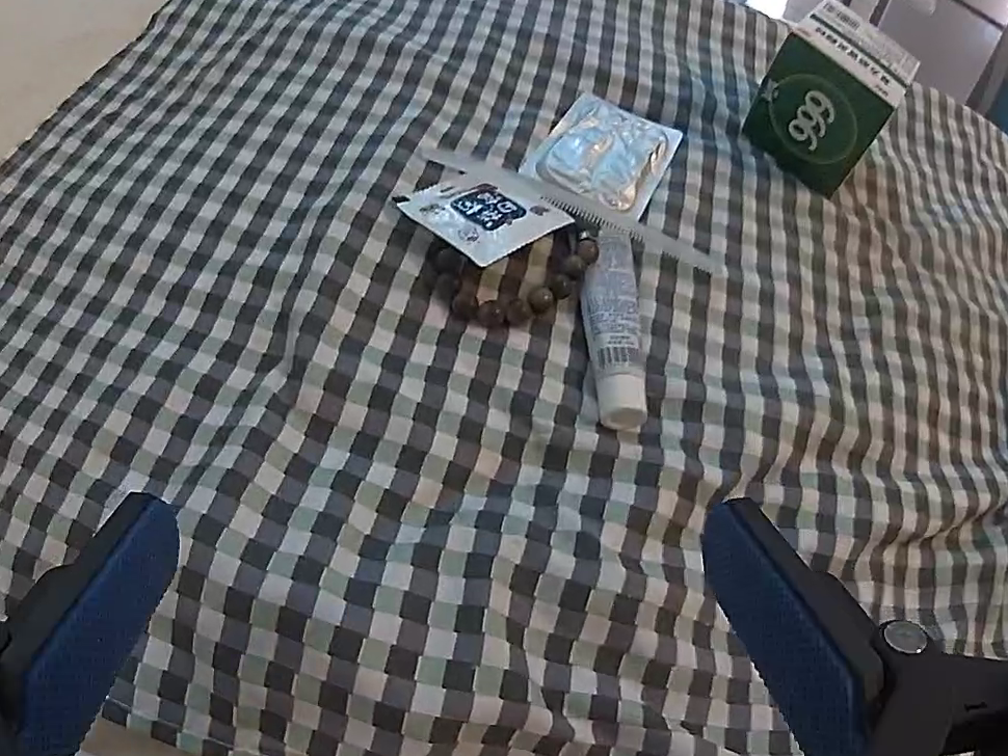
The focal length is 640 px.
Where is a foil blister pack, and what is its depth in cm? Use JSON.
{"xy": [605, 154], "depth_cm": 34.3}
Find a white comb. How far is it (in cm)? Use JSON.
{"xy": [657, 239], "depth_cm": 31.5}
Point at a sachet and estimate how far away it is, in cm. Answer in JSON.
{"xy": [482, 220], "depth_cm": 29.2}
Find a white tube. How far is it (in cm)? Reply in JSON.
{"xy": [614, 325], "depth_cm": 27.6}
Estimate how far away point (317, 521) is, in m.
0.22
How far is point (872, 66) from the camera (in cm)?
28.5
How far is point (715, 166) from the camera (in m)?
0.35
